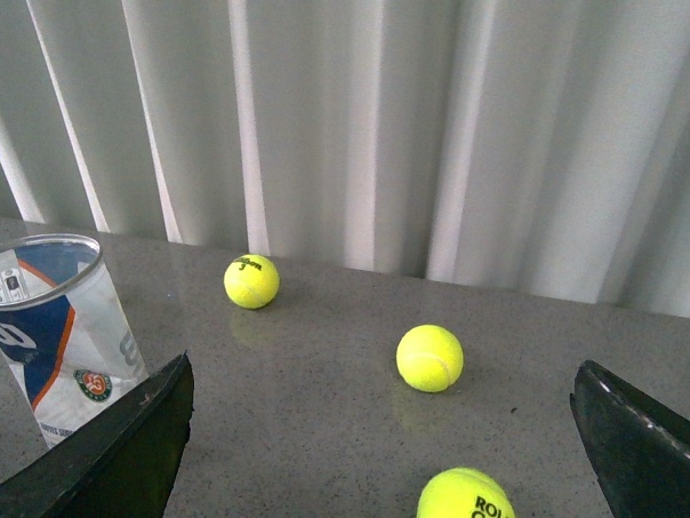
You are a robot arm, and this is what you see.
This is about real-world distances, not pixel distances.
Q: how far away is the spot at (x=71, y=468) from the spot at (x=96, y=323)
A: 24.8 centimetres
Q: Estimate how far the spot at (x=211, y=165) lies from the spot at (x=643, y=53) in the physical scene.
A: 56.8 centimetres
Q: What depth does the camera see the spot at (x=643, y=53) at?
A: 48.1 centimetres
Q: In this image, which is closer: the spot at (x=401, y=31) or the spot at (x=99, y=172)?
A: The spot at (x=401, y=31)
